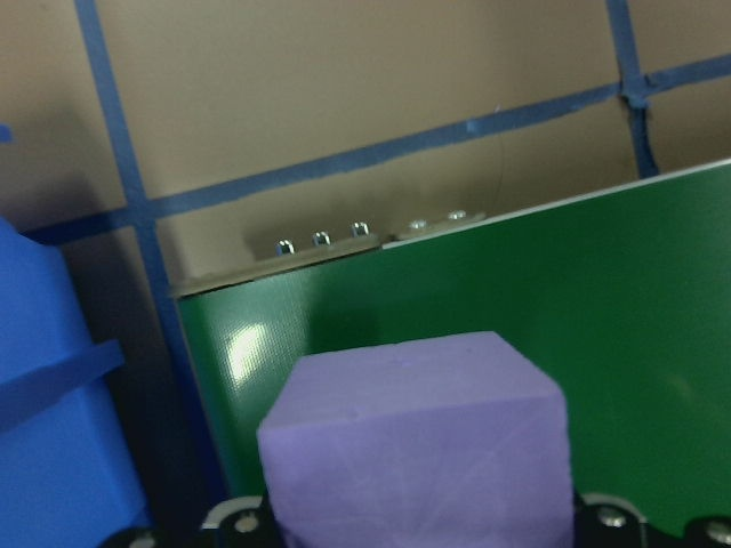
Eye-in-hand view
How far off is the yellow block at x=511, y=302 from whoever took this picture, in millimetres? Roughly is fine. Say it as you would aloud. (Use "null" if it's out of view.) null
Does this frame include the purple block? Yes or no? Yes.
